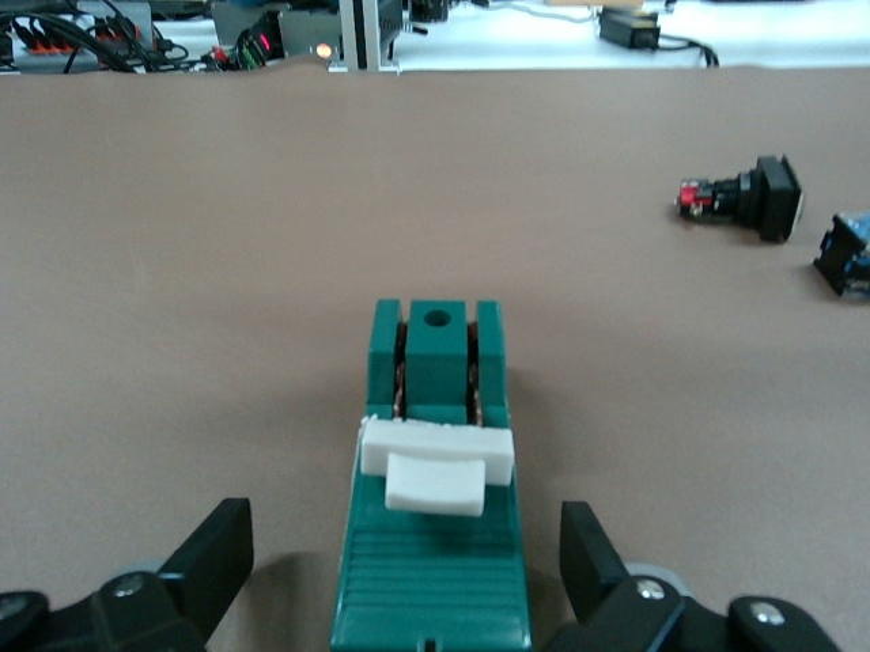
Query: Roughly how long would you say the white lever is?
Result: Best guess, 3.7 cm.
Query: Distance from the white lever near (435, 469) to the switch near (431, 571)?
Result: Straight line: 2.3 cm.
